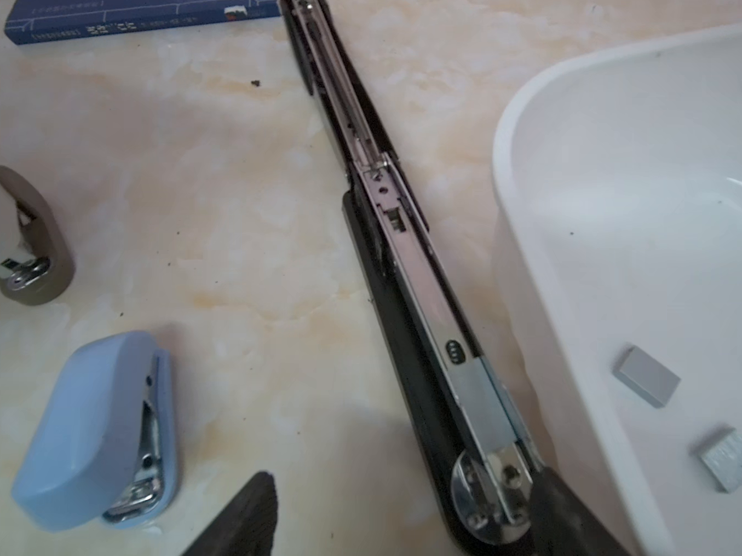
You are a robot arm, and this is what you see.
i'm wondering: would 50 mm forward leave the fingertips short of the white tray at (x=712, y=165)? Yes or no?
yes
In this frame, does nudging the white tray at (x=712, y=165) right put more distance between it and the gripper? Yes or no?
yes
Left or right in the image: which way should the pale blue stapler be moved to line up with the gripper?
right
Taking the white tray at (x=712, y=165) as the reference, is the pale blue stapler farther or closer from the camera's point of view?
closer
If the robot picked up the pale blue stapler and carried it over to the white tray at (x=712, y=165), would it move up or down in the image?
up
